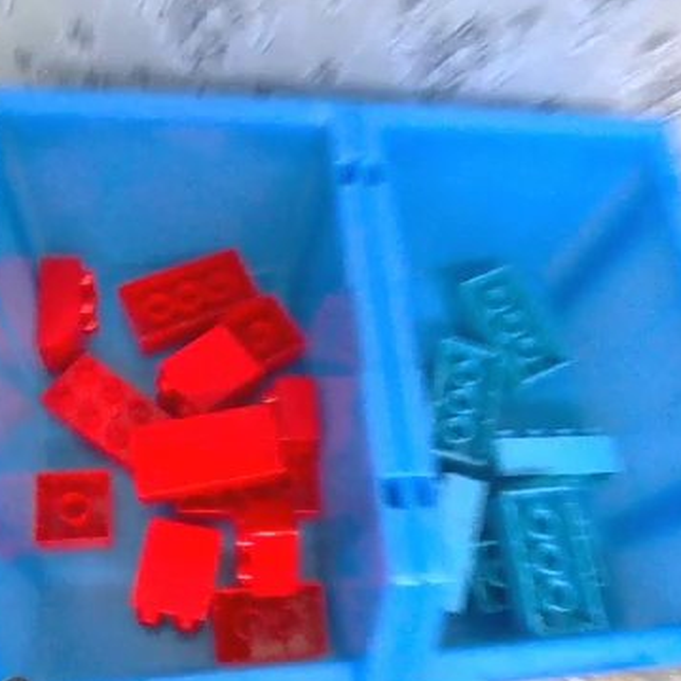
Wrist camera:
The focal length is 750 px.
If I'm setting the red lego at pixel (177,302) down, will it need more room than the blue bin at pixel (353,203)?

No

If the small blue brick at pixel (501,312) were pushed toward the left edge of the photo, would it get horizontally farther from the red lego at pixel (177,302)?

No

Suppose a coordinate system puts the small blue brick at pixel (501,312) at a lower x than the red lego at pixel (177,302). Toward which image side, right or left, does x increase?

Left

